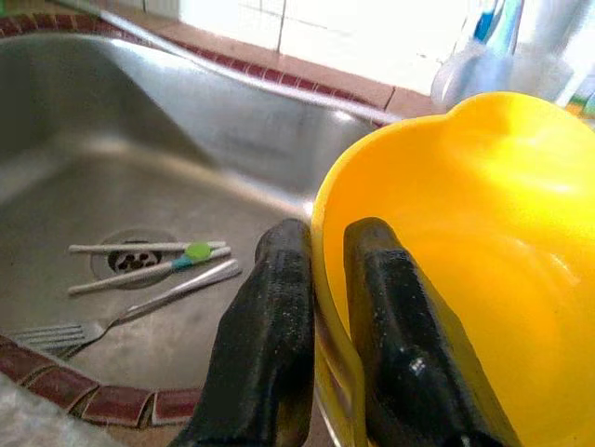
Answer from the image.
In the actual world, the yellow plastic bowl @ (465, 234) is how far from the spot at pixel (223, 169)? (Unit: cm) Reply in plain English. distance from the yellow plastic bowl @ (465, 234) to the spot at pixel (223, 169) is roughly 33.1 cm
In the actual world, the spot at pixel (572, 270) is how far from the spot at pixel (288, 185)? (Unit: cm) Reply in plain English. distance from the spot at pixel (572, 270) to the spot at pixel (288, 185) is roughly 30.4 cm
In the actual world, the spot at pixel (552, 241) is how far from the spot at pixel (522, 280)? (Unit: cm) Reply in plain English. distance from the spot at pixel (552, 241) to the spot at pixel (522, 280) is roughly 2.1 cm
In the actual world, the spot at pixel (548, 338) is how far from the spot at pixel (293, 247)? (Unit: cm) Reply in plain English. distance from the spot at pixel (548, 338) to the spot at pixel (293, 247) is roughly 12.8 cm
